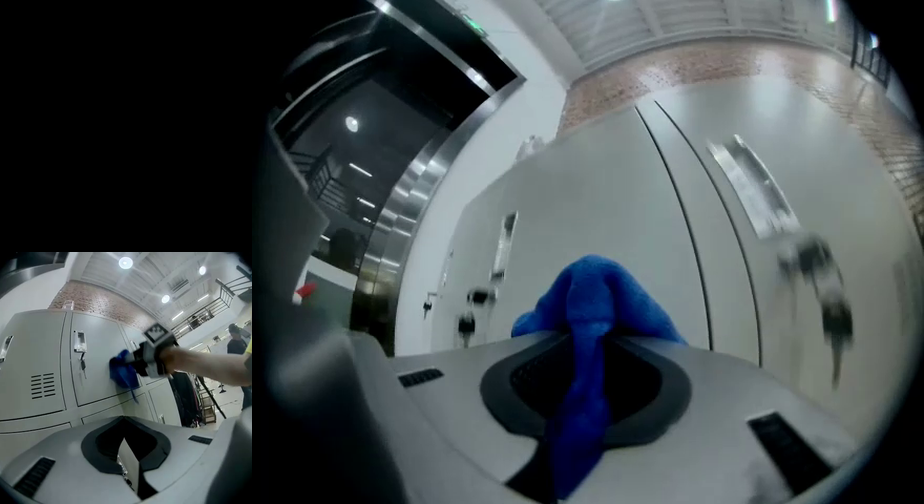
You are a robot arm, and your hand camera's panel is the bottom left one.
[request] What's the range from the camera to the spot at (138, 310), in cm? No need to be exact.
[reply] 230
[request] What's the range from the camera to the cloth at (123, 369), in cm? No need to be exact.
[reply] 26
[request] What's the range from the camera to the spot at (82, 378), in cm? No need to be exact.
[reply] 19
[request] What's the range from the camera to the spot at (180, 414), in cm? No need to be exact.
[reply] 81
[request] What's the range from the camera to the spot at (123, 339), in cm? No need to be exact.
[reply] 37
[request] What's the range from the camera to the spot at (183, 320), in cm? No need to be exact.
[reply] 343
[request] distance camera the spot at (126, 395)
I need it in cm. No need to be exact.
[reply] 26
